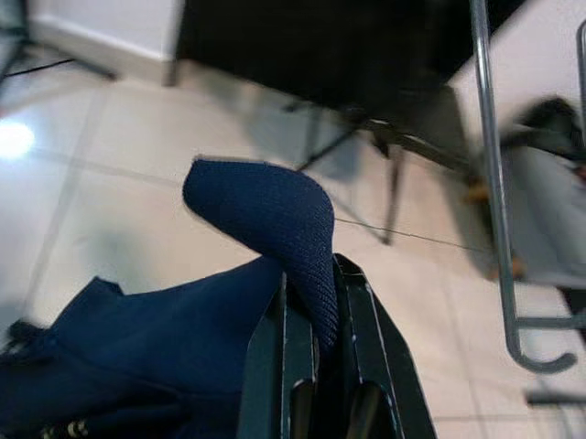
Seen from the camera, point column 269, row 383 lies at a depth of 6.4 cm.
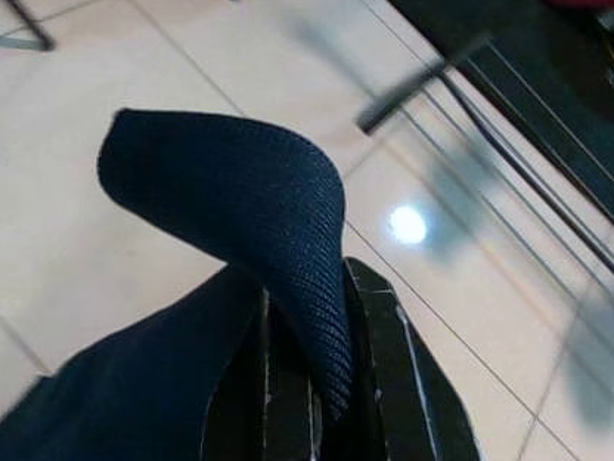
Seen from the camera, point column 341, row 333 lies at a depth of 7.6 cm.
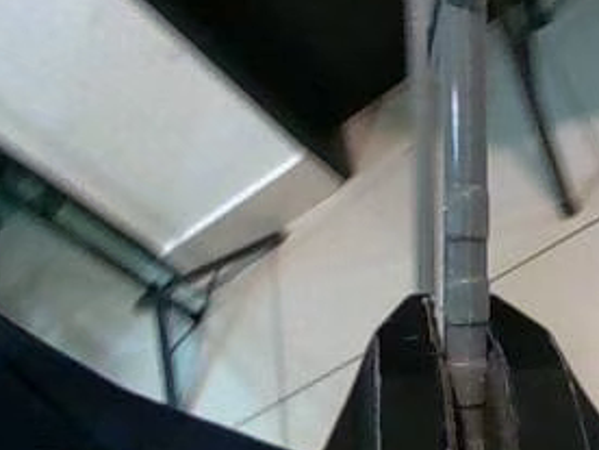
Seen from the camera, point column 374, row 364 lies at a depth of 8.4 cm.
